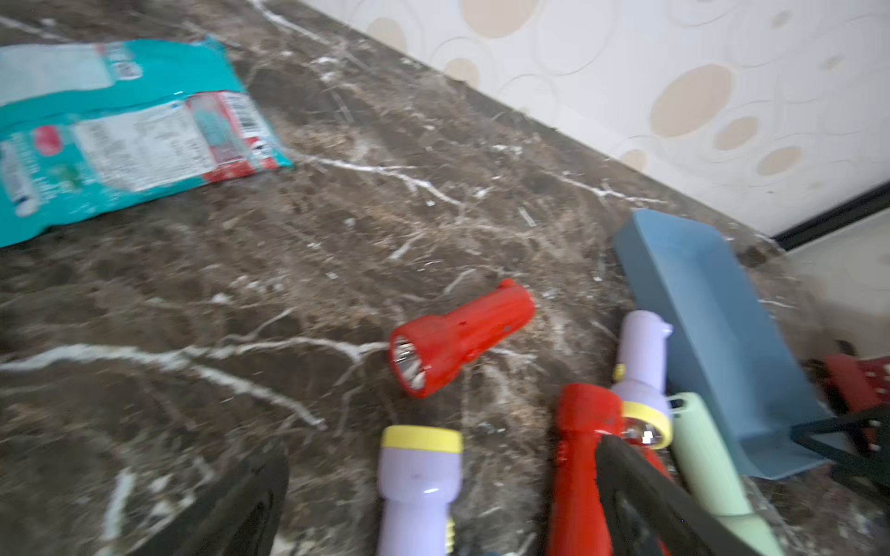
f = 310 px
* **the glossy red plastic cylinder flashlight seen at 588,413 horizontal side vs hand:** right
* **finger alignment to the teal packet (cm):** left by 19.8, up by 8.1
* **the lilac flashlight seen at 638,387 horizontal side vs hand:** right
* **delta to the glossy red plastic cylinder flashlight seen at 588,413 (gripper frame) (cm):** right by 10.6, down by 9.6, forward by 9.6
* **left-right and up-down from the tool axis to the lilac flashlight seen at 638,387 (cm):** right by 16.1, down by 10.3
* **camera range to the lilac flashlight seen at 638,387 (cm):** 25.6
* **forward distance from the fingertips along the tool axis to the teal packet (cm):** 15.7
